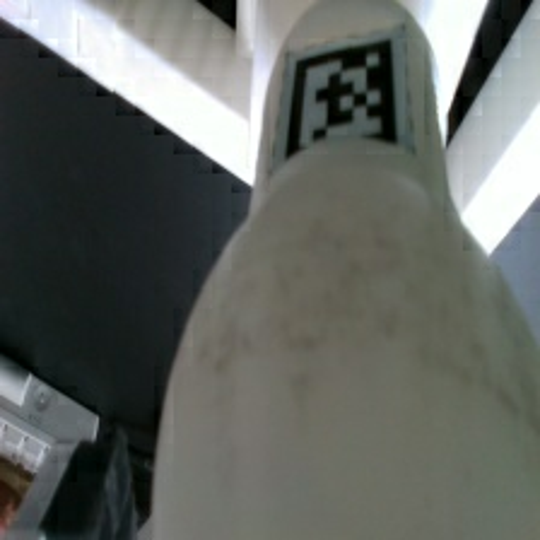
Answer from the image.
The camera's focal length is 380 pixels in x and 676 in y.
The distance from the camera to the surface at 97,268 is twenty-nine centimetres.
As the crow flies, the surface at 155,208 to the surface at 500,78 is nineteen centimetres.
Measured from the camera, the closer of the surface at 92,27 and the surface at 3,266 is the surface at 92,27.
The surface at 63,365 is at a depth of thirty-seven centimetres.
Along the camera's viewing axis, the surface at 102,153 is twenty-three centimetres out.
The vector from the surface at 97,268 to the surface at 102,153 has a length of seven centimetres.
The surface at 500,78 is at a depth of sixteen centimetres.
